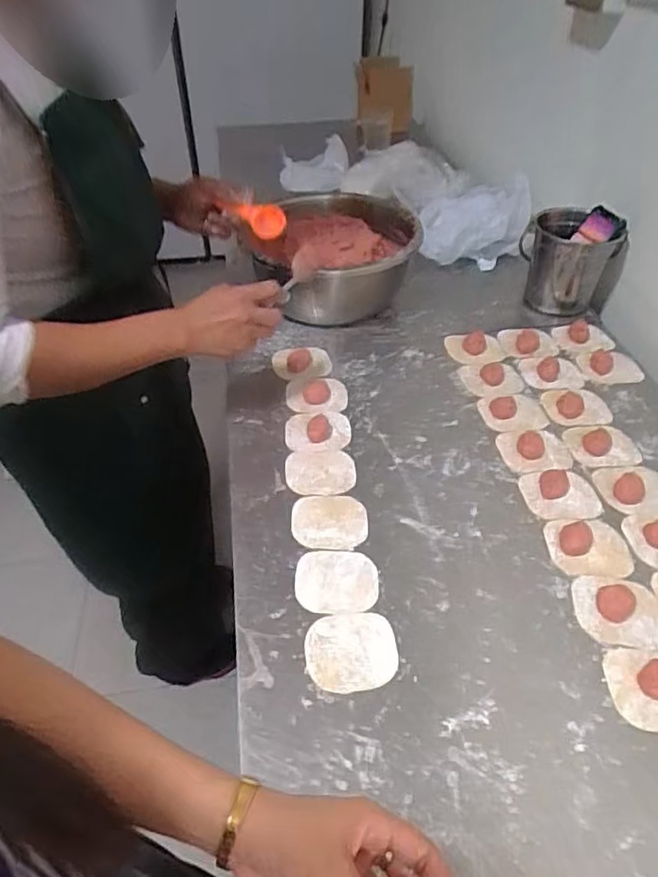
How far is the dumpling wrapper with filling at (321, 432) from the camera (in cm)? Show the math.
Endpoints: (284, 432), (351, 430)
Actual size ≈ 8.9 cm
Size in the image = √((351 − 284)² + (432 − 430)²) = 67 px
Focal length ≈ 580 px
Distance = focal length × actual size ÷ size in the image = 580 × 8.9 ÷ 67 = 77.0 cm
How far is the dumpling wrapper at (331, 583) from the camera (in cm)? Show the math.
Endpoints: (294, 584), (379, 584)
Actual size ≈ 8.8 cm
Size in the image = 379 − 294 = 85 px
Distance = focal length × actual size ÷ size in the image = 580 × 8.8 ÷ 85 = 60.0 cm
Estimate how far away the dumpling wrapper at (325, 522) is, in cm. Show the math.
Endpoints: (290, 522), (368, 523)
Actual size ≈ 8.8 cm
Size in the image = √((368 − 290)² + (523 − 522)²) = 78 px
Distance = focal length × actual size ÷ size in the image = 580 × 8.8 ÷ 78 = 65.4 cm
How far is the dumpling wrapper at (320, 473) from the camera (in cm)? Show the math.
Endpoints: (284, 473), (356, 472)
Actual size ≈ 8.7 cm
Size in the image = √((356 − 284)² + (473 − 472)²) = 72 px
Distance = focal length × actual size ÷ size in the image = 580 × 8.7 ÷ 72 = 70.1 cm
